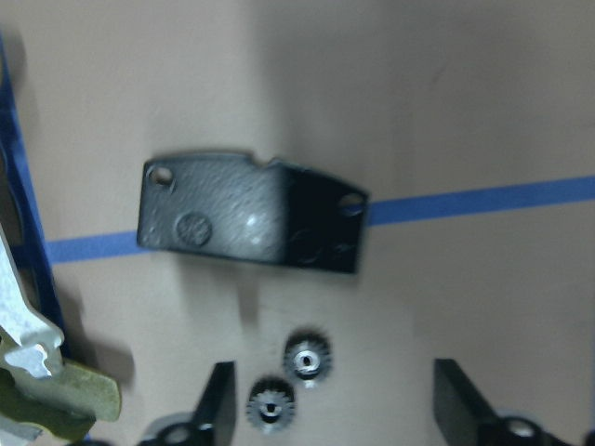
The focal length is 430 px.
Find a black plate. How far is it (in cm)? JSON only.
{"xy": [252, 212], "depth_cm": 16.7}
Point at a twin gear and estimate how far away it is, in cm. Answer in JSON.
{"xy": [271, 405], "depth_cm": 19.1}
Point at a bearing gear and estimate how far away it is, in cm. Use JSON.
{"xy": [306, 355], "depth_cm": 18.8}
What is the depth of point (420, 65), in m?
0.166
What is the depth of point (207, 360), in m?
0.189
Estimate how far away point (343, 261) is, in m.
0.171
